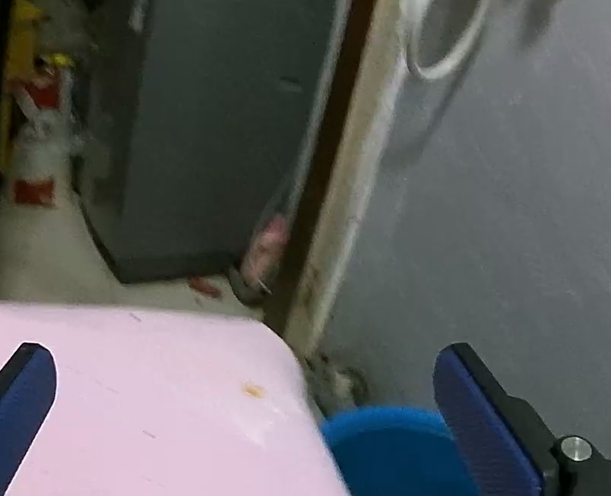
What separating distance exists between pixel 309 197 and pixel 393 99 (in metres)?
0.276

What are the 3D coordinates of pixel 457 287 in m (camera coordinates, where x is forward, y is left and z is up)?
(0.847, -0.287, -0.076)

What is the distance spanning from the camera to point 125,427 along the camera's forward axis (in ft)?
0.774

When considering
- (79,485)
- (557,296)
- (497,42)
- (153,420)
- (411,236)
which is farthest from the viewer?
(411,236)

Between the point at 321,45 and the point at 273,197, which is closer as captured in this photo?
the point at 321,45

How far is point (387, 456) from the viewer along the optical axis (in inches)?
17.67

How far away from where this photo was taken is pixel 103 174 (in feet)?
3.845

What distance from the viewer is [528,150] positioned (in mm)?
708

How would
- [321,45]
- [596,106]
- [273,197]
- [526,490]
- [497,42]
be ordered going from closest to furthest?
1. [526,490]
2. [596,106]
3. [497,42]
4. [321,45]
5. [273,197]

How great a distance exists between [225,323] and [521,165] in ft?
1.954

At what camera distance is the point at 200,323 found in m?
0.344

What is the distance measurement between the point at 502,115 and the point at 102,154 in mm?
1008

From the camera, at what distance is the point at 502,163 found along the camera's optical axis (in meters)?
0.751

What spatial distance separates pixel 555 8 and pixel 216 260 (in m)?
1.038

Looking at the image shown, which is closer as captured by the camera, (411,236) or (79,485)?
(79,485)

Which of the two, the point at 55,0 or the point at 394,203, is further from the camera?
the point at 55,0

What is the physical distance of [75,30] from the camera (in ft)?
4.229

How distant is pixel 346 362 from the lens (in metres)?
1.106

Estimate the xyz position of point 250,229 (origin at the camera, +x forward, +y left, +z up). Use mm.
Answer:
(1291, 153, 53)

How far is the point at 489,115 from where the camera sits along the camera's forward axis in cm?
76.7

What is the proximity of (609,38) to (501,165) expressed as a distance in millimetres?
295

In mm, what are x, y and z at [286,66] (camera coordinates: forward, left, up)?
(1107, 39, 454)

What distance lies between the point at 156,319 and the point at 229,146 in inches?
33.54
